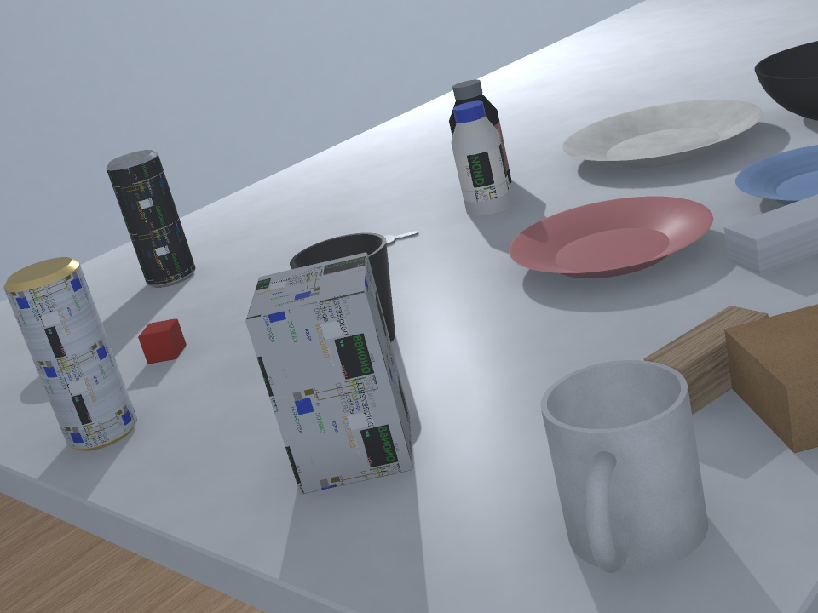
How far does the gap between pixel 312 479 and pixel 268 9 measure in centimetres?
348.5

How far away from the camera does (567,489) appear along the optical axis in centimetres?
50.0

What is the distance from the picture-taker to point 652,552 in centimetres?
49.3

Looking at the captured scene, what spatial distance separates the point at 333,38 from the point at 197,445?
3.356 m

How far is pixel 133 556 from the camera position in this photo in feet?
7.891

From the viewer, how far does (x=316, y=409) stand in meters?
0.613

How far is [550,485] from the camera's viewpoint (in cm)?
58.1

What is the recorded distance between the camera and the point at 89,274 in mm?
1190

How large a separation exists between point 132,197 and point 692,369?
2.078 ft

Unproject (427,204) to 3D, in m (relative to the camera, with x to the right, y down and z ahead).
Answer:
(0.020, -0.110, 1.135)

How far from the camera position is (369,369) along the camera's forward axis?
605mm

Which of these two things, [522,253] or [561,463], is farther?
[522,253]

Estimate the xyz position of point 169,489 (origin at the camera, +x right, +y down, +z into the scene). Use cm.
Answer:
(-15.5, 11.9, 67.9)

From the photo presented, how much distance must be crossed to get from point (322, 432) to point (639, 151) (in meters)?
0.628

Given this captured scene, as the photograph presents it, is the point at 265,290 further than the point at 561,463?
Yes

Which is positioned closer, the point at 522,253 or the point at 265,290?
the point at 265,290

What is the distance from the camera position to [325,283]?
0.617m
